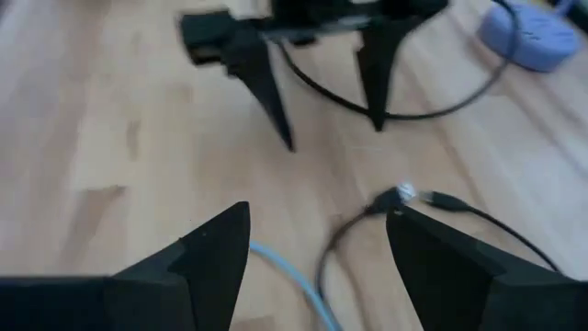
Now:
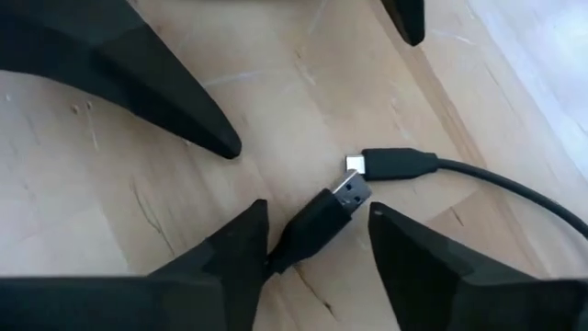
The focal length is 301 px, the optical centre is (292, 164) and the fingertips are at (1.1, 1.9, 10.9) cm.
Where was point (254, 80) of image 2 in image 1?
[375, 151]
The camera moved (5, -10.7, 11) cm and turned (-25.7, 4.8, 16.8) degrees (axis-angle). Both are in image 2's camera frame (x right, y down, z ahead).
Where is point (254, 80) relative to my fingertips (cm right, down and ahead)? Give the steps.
Match in image 1: (375, 151)
Lens distortion: small
Corrected for the turn = (375, 151) rotated by (25.7, -4.8, -16.8) degrees = (329, -18)
Parallax in y = -18 − 80 = -98 px
Pixels from centre = -18 − 164 = -182 px
Depth = (focal length × move down − pixels from centre × move ahead) / parallax = (301 × (-10.7) − (-182) × 11) / (-98) = (-3220.7 − (-2002)) / (-98) = -1218.7 / (-98) = 12.4 cm
Right of the camera = (x − centre x) × depth / focal length = (254 − 292) × 12.4 / 301 = -1.6 cm
Down from the camera = (y − centre y) × depth / focal length = (80 − 164) × 12.4 / 301 = -3.5 cm
From the fingertips = (right, down, depth) − fingertips = (-1.6, -3.5, 12.4) − (1.1, 1.9, 10.9) = (-2.7, -5.4, 1.5) cm
Between the fingers? no
